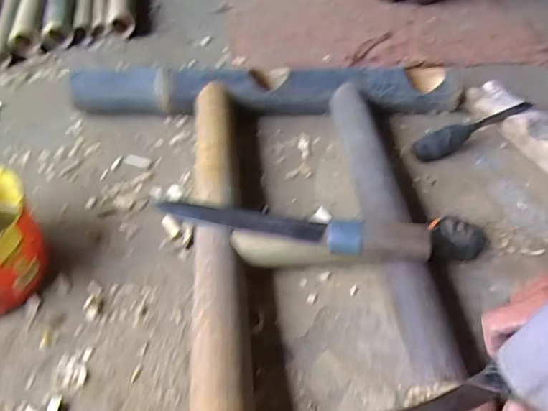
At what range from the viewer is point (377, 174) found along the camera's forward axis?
0.616 metres

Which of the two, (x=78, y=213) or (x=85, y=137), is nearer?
(x=78, y=213)

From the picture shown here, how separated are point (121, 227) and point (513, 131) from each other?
0.569 metres

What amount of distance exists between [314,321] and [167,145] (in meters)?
0.354

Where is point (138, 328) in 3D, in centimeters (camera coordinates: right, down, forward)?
(-14.8, 13.3, 54.2)

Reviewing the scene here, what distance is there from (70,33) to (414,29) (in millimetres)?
644

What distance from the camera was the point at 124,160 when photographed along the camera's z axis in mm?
722

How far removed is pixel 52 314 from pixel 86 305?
0.038m

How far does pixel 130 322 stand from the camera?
546mm

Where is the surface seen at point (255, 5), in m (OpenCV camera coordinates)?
(-0.038, -0.410, 1.019)

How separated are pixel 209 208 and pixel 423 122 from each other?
0.396 m

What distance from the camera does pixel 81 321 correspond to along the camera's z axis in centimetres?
54.2

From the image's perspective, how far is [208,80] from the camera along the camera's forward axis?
75.7 centimetres

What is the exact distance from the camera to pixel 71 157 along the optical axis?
0.725 meters

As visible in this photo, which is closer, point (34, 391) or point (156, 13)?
point (34, 391)

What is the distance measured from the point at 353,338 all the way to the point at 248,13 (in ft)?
2.367

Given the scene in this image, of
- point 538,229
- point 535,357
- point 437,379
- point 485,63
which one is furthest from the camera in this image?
point 485,63

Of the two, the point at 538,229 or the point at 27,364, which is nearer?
the point at 27,364

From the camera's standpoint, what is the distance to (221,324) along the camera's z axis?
1.585ft

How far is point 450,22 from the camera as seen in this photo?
3.185ft

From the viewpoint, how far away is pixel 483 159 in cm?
73.1

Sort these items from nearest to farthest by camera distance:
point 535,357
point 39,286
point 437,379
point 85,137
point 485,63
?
1. point 535,357
2. point 437,379
3. point 39,286
4. point 85,137
5. point 485,63

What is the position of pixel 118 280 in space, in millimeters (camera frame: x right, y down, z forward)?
(-181, 88, 581)
